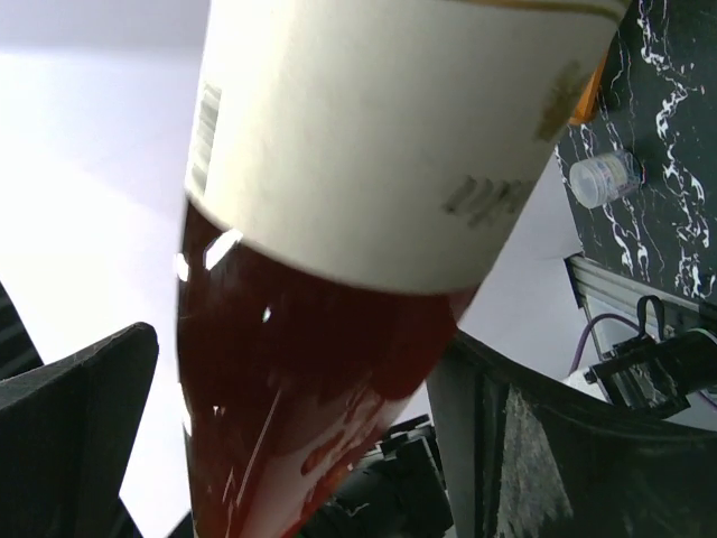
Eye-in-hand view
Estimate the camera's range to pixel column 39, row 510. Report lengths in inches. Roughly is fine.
3 inches

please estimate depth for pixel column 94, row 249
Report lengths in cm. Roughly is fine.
78 centimetres

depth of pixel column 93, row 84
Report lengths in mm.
728 millimetres

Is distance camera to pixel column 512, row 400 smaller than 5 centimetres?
no

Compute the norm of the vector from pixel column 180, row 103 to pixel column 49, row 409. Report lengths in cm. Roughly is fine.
76 centimetres

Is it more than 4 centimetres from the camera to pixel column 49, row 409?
yes

